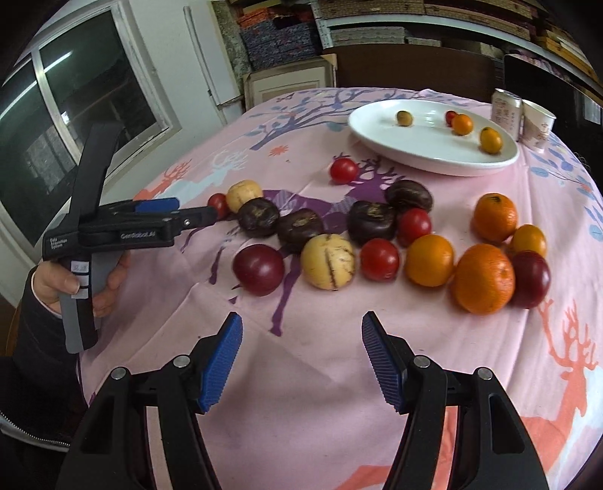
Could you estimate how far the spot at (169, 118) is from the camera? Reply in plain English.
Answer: The image puts the spot at (169, 118) at a depth of 40.4 inches.
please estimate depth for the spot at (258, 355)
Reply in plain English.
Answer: The spot at (258, 355) has a depth from the camera of 5.8 inches.
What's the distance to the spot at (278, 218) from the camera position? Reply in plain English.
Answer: The z-distance from the camera to the spot at (278, 218) is 8.5 inches.
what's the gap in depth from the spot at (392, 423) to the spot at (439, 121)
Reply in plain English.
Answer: The depth of the spot at (439, 121) exceeds that of the spot at (392, 423) by 7.9 inches.
